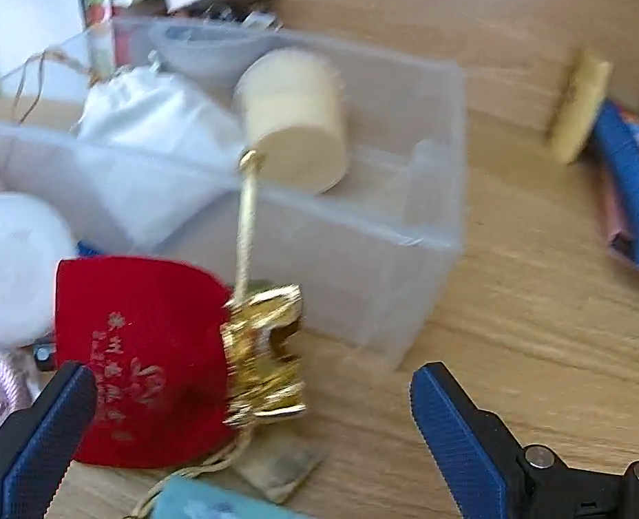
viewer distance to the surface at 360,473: 147 mm.
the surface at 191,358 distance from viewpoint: 118 mm.
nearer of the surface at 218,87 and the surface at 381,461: The surface at 381,461.
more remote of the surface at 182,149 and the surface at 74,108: The surface at 74,108.
